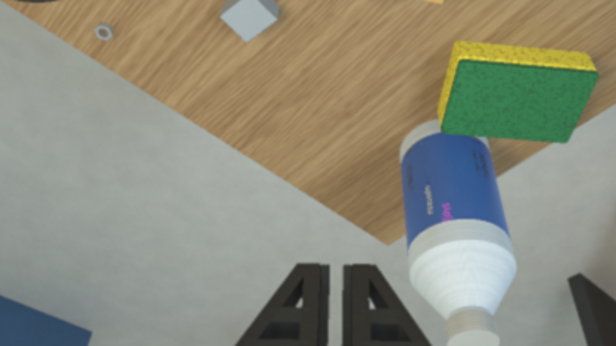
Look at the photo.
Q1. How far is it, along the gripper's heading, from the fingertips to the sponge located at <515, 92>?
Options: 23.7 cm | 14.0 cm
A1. 23.7 cm

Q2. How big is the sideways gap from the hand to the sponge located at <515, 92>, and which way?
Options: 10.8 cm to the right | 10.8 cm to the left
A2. 10.8 cm to the right

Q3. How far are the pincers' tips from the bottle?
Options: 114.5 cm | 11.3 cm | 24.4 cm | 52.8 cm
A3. 24.4 cm

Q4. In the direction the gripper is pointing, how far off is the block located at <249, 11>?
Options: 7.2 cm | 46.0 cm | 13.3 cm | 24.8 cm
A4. 24.8 cm

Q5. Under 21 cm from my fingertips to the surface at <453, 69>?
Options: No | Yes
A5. No

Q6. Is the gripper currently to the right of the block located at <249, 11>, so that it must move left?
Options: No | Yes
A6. Yes

